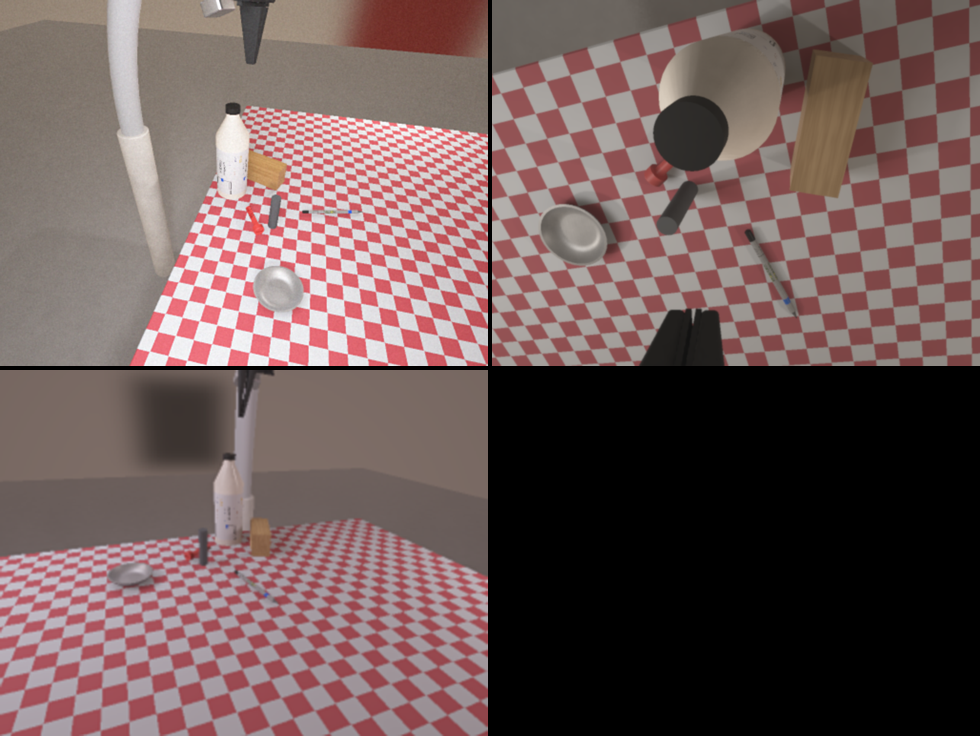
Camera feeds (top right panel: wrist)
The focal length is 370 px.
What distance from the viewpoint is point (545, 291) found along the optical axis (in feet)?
1.66

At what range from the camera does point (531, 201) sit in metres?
0.45

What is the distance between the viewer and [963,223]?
37.8 centimetres

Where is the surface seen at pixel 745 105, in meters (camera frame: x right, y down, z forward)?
(0.005, -0.038, 0.181)

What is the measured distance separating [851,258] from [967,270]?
4.90 inches

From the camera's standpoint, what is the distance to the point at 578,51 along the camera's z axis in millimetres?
364

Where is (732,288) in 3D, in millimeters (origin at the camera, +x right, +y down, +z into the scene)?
(-4, 130, 457)

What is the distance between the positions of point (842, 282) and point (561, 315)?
0.39m

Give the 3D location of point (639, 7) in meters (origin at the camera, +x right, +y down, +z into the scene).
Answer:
(-0.257, -0.466, 0.984)

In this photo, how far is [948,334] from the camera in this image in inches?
17.32

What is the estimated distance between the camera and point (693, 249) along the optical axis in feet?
1.45

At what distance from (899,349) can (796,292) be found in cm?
15.2

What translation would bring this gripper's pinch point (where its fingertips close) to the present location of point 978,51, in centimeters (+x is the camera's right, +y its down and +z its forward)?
(21.7, -14.9, 22.1)

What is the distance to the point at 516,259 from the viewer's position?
490 millimetres

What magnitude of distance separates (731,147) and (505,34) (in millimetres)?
1168

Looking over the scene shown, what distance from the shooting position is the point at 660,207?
0.42 m

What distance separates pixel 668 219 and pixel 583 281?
23.0cm

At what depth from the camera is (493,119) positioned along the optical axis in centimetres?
40.9

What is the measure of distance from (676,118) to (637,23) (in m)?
0.97
